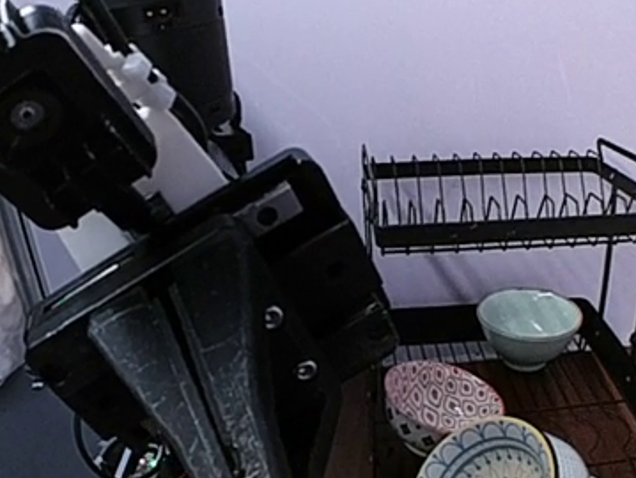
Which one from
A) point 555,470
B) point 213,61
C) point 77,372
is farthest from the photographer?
point 555,470

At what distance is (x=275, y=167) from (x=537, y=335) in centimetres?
55.6

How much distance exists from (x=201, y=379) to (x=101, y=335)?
32mm

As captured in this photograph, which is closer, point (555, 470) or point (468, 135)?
point (555, 470)

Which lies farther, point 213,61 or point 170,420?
point 213,61

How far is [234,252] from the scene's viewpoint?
0.15 meters

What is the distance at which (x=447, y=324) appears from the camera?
70.5 cm

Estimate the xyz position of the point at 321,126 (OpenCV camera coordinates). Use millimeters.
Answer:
(5, -121, 643)

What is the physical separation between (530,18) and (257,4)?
29.2cm

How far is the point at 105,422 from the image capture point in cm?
17.4

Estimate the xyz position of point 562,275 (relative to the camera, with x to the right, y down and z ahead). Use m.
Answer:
(0.305, 0.042, 0.710)

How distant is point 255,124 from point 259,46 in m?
0.09

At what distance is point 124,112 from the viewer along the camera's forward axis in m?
0.13

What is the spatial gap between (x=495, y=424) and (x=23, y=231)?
58.3cm

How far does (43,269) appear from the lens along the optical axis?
28.14 inches

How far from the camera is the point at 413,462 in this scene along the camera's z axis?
1.731ft

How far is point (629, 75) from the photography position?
619mm

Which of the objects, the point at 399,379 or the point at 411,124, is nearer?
the point at 399,379

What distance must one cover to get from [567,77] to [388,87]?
0.675 ft

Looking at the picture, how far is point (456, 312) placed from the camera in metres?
0.70

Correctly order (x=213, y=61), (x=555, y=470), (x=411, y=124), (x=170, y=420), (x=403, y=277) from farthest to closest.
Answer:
1. (x=403, y=277)
2. (x=411, y=124)
3. (x=555, y=470)
4. (x=213, y=61)
5. (x=170, y=420)

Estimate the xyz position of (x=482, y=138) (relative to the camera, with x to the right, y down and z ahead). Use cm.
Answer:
(18.4, -11.1, 64.8)

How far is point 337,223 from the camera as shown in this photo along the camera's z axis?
18.0cm
